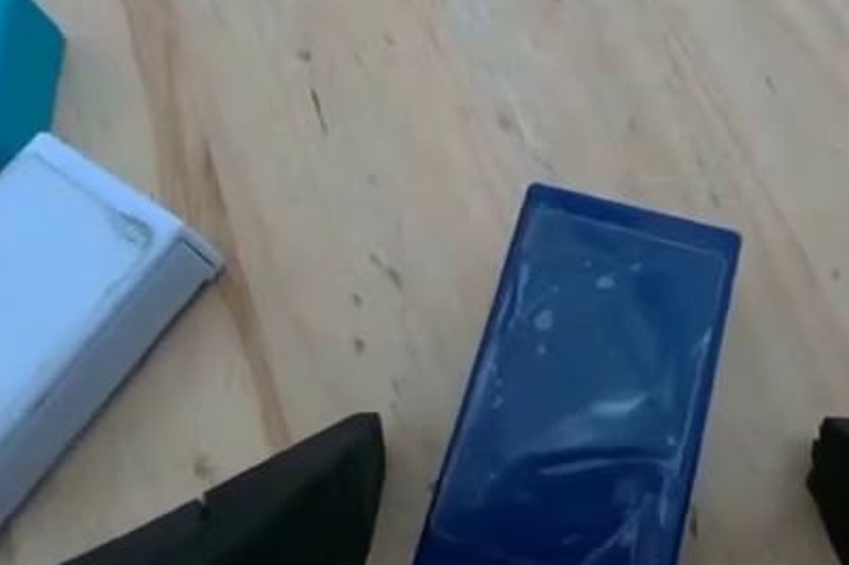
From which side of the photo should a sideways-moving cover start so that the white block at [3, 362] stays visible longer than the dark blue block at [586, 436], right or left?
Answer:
right
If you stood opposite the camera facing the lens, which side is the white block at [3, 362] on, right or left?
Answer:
right
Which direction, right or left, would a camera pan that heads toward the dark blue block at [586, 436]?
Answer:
right
